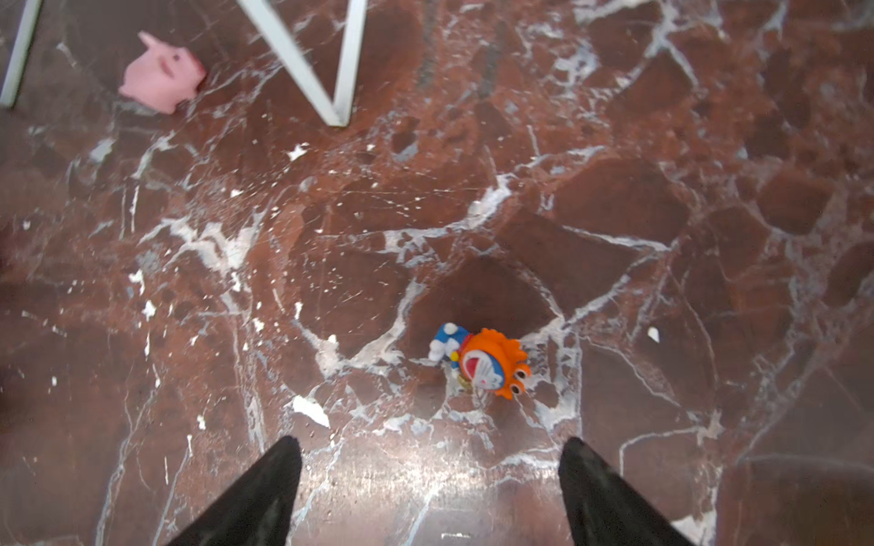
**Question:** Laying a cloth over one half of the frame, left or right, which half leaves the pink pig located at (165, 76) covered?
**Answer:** Left.

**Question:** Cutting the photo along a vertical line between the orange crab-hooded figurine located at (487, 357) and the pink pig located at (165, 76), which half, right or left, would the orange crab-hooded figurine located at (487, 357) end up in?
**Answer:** Right.

